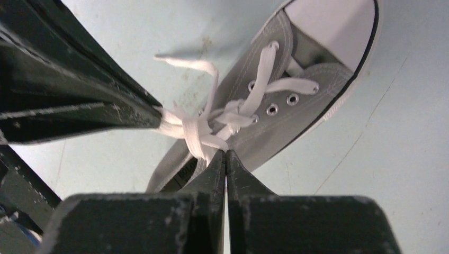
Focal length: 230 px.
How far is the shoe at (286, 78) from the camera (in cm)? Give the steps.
Physical span ~ 16.6 cm
Opposite edges: (161, 132), (373, 42)
Span in the image = sqrt((373 - 161)**2 + (132 - 42)**2) = 230 px
Distance = focal length * physical span / span in the image = 230 * 16.6 / 230 = 16.6 cm
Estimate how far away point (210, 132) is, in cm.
15.7
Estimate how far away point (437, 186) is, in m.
0.187
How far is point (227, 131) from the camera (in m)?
0.168
